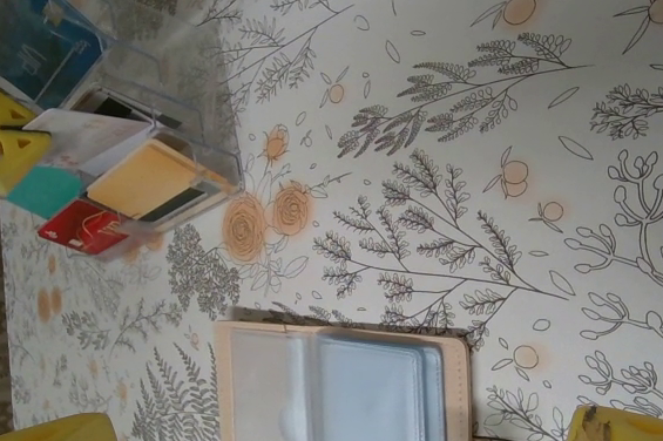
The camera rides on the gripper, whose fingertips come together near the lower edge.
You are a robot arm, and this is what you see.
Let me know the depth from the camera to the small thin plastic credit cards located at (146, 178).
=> I'd estimate 26.0cm.
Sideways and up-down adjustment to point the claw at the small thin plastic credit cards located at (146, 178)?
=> Approximately 10.8cm to the left and 0.2cm up.
